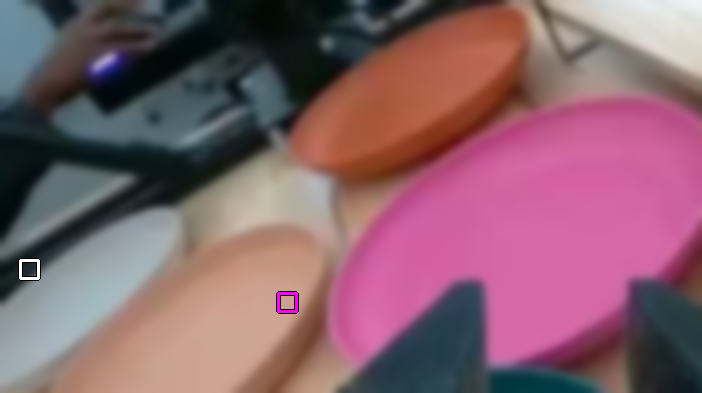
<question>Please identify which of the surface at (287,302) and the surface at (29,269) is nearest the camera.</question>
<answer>Comparing how far the surface at (287,302) and the surface at (29,269) are from the camera, the nearer is the surface at (287,302).</answer>
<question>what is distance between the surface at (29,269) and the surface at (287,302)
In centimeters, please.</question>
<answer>As the crow flies, the surface at (29,269) to the surface at (287,302) is 43.3 cm.</answer>
